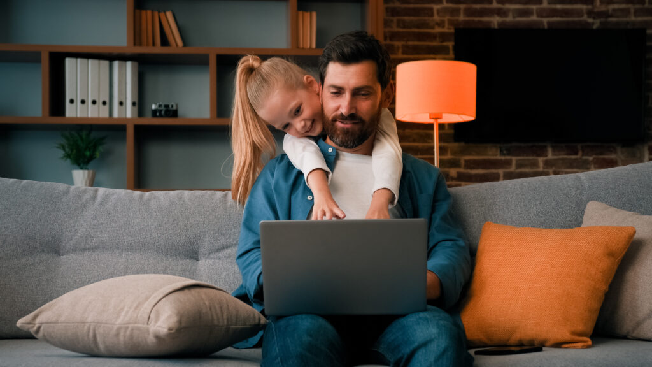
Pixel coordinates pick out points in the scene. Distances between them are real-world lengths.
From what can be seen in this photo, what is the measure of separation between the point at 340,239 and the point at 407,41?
2881mm

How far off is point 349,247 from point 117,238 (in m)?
0.84

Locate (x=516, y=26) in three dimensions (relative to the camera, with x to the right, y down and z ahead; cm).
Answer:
(126, -104, 373)

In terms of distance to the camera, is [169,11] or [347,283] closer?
[347,283]

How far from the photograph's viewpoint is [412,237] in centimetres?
102

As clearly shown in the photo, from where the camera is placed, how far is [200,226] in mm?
1625

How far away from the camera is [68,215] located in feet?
5.20

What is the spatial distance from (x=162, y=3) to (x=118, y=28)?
0.98 ft

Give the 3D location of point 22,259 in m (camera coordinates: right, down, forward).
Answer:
(-0.80, 0.20, 1.48)

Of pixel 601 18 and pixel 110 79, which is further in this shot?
pixel 601 18

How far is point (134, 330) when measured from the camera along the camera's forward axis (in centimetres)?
107

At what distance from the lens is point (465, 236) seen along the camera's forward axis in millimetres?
1628

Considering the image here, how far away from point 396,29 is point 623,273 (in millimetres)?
2631

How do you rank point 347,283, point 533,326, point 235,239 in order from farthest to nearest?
point 235,239 > point 533,326 > point 347,283

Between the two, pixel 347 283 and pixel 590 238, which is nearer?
pixel 347 283

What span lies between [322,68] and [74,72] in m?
2.00

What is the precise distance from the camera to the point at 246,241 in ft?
4.79

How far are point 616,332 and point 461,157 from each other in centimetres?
242

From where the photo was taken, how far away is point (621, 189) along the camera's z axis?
1.59 m

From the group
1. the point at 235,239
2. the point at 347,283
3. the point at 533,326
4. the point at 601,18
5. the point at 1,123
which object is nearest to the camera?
the point at 347,283

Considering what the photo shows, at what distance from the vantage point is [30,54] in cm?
309

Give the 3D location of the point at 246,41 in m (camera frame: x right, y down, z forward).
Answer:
(-0.48, -0.86, 3.42)

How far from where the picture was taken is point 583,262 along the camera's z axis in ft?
4.29
